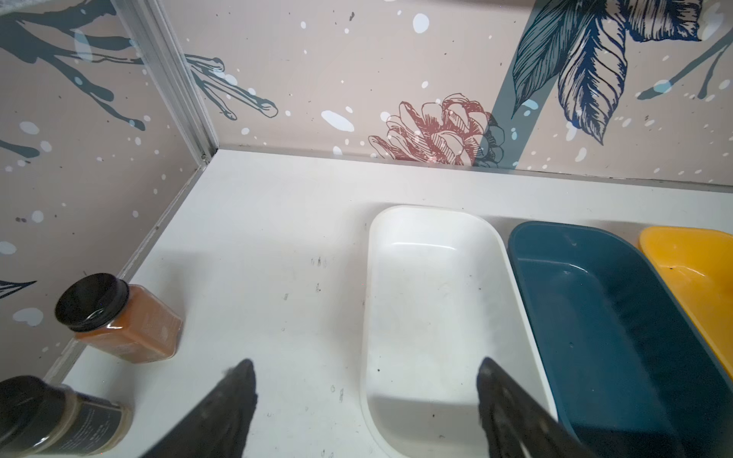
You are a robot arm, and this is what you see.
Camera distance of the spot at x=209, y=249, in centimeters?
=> 36.3 centimeters
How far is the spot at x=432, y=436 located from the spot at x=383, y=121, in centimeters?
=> 44.3 centimeters
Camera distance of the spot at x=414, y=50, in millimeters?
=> 405 millimeters
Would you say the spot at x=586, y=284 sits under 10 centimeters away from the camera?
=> no
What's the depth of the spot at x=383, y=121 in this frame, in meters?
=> 0.487 meters
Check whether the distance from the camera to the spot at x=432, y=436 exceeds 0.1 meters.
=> yes
